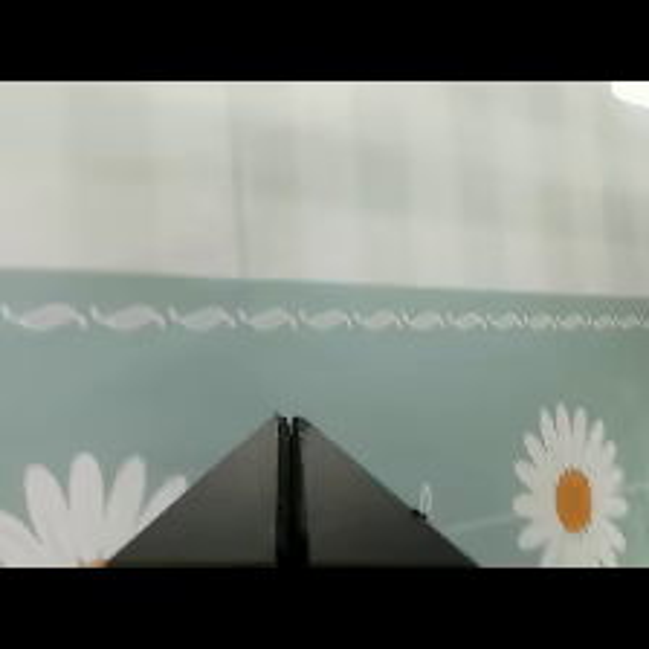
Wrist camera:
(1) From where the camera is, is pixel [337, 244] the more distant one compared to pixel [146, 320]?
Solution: yes
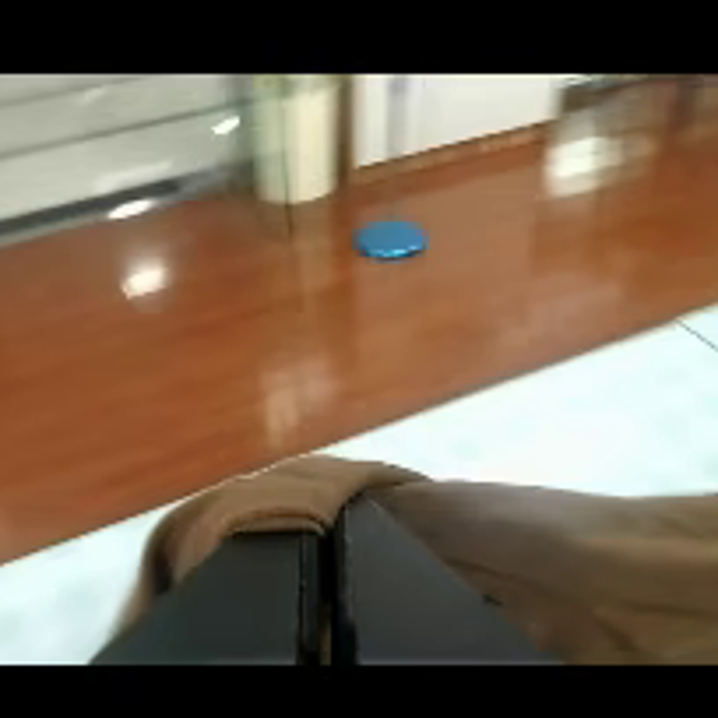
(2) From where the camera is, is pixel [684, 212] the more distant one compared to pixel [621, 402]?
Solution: yes
